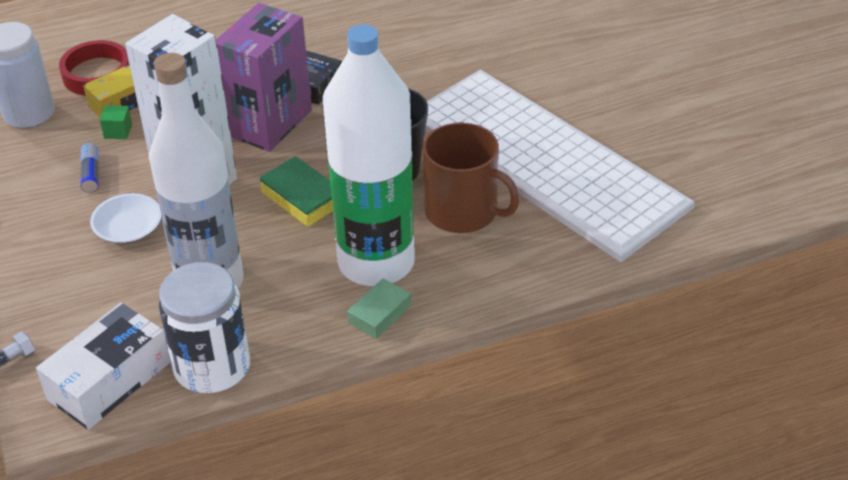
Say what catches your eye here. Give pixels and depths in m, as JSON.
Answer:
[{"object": "mug", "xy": [465, 189], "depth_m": 1.490}, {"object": "block", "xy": [116, 122], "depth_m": 1.652}]

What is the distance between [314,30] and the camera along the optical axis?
1834mm

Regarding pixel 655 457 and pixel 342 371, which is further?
pixel 655 457

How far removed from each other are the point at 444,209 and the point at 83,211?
433 mm

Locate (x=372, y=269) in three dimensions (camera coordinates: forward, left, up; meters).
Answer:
(1.460, 0.057, -0.033)

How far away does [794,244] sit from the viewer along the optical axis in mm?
1536

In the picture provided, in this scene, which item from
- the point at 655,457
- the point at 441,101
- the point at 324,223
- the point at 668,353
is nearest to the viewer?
the point at 324,223

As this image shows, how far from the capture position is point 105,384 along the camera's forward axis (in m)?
1.329

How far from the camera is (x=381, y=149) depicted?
134.3 cm

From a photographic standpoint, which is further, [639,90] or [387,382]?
[387,382]

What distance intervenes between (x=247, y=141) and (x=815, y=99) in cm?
72.9

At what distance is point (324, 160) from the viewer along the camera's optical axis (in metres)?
1.635

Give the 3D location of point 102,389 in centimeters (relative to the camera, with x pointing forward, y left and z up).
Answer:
(132.9, 32.3, -15.0)

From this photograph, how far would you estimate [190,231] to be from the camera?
138.9 centimetres

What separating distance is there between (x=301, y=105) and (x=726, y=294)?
1223mm

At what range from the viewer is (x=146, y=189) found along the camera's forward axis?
160.2 cm

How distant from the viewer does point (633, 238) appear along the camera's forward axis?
1.506 metres

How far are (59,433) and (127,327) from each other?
126 mm
